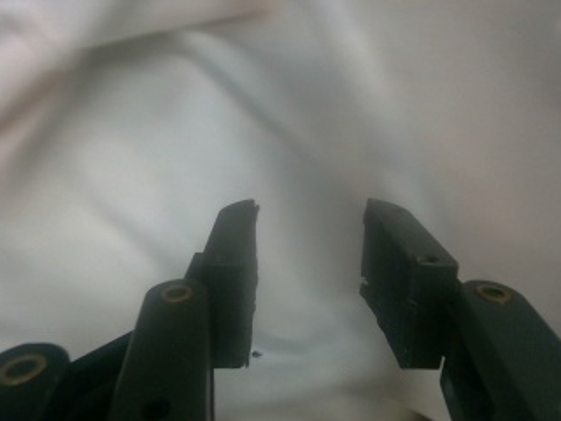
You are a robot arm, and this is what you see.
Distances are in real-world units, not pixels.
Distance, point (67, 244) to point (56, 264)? around 10mm
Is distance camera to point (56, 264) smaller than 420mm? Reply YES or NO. YES
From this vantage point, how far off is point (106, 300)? around 166mm
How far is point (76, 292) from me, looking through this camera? around 167mm
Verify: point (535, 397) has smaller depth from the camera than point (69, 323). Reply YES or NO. YES
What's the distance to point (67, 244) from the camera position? around 174mm
